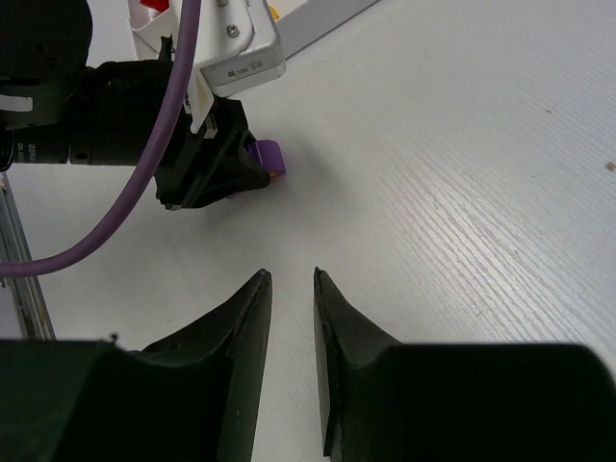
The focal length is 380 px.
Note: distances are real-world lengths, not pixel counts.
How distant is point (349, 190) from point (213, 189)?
110 millimetres

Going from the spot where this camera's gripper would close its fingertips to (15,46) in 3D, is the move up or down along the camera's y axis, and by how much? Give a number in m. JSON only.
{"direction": "up", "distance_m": 0.088}

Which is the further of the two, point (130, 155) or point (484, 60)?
point (484, 60)

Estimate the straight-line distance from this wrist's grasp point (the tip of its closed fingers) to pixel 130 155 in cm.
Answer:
14.5

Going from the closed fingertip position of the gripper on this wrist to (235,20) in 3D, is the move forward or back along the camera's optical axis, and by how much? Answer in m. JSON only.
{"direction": "forward", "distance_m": 0.027}

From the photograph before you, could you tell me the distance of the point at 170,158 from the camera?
9.41 inches

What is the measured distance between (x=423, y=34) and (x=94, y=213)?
0.385m

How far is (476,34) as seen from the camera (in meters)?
0.301

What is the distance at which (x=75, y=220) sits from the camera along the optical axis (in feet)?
1.425

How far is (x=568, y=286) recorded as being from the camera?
0.240 m

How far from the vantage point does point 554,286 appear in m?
0.242

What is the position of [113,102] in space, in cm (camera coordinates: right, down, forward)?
(-10.9, -7.5, 20.8)

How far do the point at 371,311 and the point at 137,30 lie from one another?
1.265 feet

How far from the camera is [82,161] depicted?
221 mm

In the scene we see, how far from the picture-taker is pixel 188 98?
0.666 feet

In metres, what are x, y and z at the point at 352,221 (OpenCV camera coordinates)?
(0.036, -0.012, 0.305)

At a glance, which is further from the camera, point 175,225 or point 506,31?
point 175,225

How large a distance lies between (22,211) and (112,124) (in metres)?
0.370

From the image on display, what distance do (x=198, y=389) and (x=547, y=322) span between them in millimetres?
251

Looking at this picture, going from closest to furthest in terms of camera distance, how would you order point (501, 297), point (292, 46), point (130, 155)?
1. point (130, 155)
2. point (501, 297)
3. point (292, 46)

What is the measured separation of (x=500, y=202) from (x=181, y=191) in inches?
8.98

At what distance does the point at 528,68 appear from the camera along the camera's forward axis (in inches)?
11.01

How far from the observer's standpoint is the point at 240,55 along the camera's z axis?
0.181m

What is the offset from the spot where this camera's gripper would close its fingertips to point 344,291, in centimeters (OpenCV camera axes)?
(3.4, 2.6, 14.5)

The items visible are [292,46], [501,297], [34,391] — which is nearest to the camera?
[34,391]

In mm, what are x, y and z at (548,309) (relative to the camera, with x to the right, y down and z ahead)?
(155, 47, 241)

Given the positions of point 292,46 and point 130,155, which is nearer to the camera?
point 130,155
